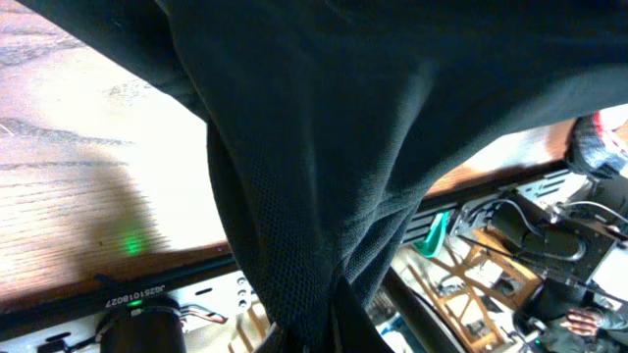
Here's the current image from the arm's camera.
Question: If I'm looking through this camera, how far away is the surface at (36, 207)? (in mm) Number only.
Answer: 216

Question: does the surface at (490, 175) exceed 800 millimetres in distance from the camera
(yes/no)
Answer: no

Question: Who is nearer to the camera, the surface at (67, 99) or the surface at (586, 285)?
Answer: surface at (67, 99)

